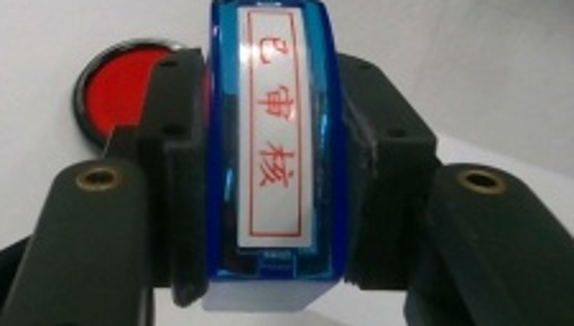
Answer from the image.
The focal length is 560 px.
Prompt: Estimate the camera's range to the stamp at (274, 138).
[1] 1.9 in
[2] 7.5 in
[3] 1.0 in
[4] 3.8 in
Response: 4

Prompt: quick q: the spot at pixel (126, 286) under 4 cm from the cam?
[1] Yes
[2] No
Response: 2

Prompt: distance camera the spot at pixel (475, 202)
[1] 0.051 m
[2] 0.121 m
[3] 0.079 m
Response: 3

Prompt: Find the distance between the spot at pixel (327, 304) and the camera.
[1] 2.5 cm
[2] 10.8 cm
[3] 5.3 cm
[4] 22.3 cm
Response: 4

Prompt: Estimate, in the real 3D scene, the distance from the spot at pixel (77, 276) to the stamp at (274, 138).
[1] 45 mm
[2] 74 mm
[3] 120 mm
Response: 1

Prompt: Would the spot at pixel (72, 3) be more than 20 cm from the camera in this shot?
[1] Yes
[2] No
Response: 1

